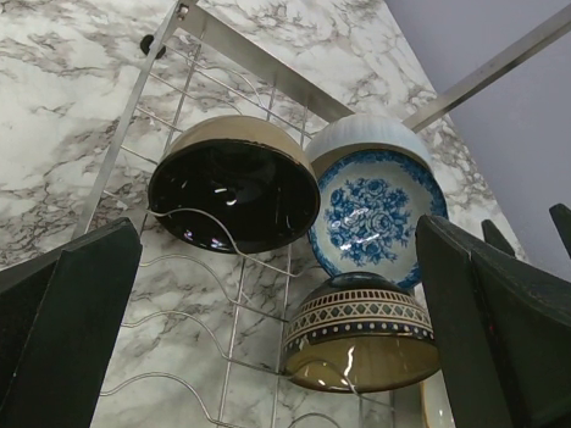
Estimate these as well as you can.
- To get my fingers lined up with the blue-patterned bowl at pixel (375,192), which way and how far do I move sideways? In inches, please. Format: JSON Positive means right.
- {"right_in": 3.0}
- Sideways distance, fingertips to the white bowl at pixel (353,133)? In inches, please. Format: JSON Count right as positive.
- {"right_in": 2.0}
- Would moving the gripper 0.5 inches in its pointing direction leave it still before the dark patterned bowl at pixel (359,331)? Format: JSON
- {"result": true}
- Is it a move to the right to line the TCP up with the dark patterned bowl at pixel (359,331)? Format: JSON
- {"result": true}
- In the direction the gripper is pointing, how far off is the blue-patterned bowl at pixel (375,192)? In inches, please. Format: JSON
- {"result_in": 6.8}
